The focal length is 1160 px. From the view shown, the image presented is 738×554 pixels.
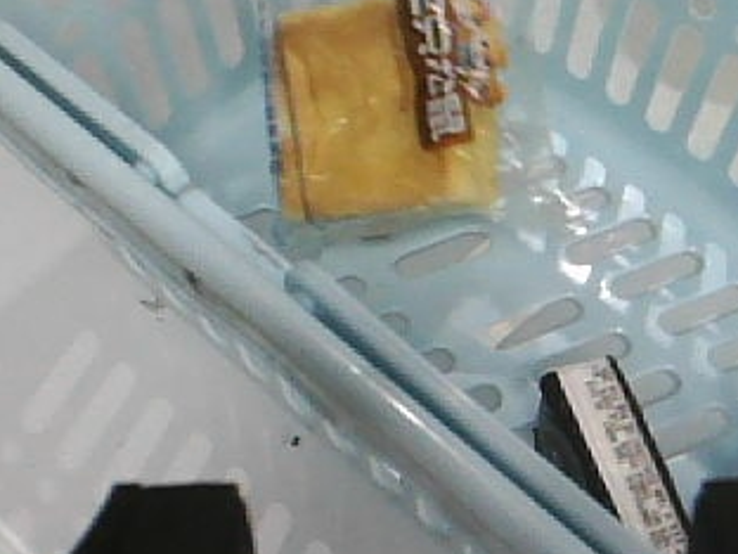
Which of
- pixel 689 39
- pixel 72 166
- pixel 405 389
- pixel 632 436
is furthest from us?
pixel 689 39

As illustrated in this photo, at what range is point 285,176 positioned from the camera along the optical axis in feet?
1.327

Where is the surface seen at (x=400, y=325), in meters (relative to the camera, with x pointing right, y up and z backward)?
(0.012, -0.018, -0.423)

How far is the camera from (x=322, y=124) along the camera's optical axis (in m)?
0.407

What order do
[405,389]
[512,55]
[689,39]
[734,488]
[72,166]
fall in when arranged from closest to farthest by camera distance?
[734,488]
[405,389]
[72,166]
[689,39]
[512,55]

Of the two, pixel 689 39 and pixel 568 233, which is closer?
pixel 689 39

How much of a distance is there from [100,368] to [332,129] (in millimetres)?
120

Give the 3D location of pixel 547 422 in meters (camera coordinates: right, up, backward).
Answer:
(0.056, -0.046, -0.364)

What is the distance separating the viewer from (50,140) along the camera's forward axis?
0.248 meters

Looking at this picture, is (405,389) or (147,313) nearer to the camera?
(405,389)

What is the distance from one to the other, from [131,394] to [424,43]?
0.530ft

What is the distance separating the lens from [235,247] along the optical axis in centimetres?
23.4

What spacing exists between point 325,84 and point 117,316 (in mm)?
115

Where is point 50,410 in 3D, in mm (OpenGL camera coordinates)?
(-111, -47, -418)

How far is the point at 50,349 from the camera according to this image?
430mm

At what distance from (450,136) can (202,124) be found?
110 mm

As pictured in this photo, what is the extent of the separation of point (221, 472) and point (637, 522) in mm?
149

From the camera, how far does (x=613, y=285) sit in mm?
429

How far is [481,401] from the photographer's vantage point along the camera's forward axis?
1.338ft

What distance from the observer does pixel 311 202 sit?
398mm

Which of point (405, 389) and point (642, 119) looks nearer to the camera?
point (405, 389)

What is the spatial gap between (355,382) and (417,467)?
19mm

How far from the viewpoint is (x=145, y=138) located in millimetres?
247
